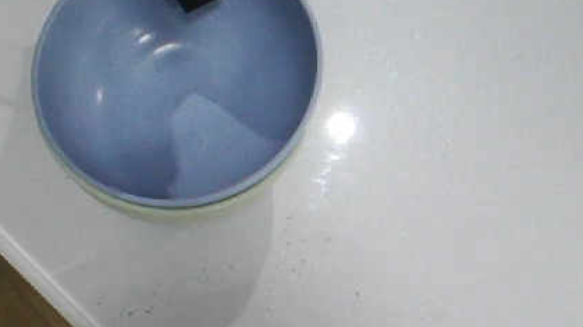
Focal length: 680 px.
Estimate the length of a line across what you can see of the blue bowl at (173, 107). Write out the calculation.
Actual size ≈ 13.1 cm
Edges: (35, 104), (317, 52)
Size in the image = √((317 - 35)² + (104 - 52)²) = 287 px
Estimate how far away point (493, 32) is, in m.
0.415
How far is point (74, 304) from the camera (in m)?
0.345
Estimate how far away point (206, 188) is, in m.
0.350
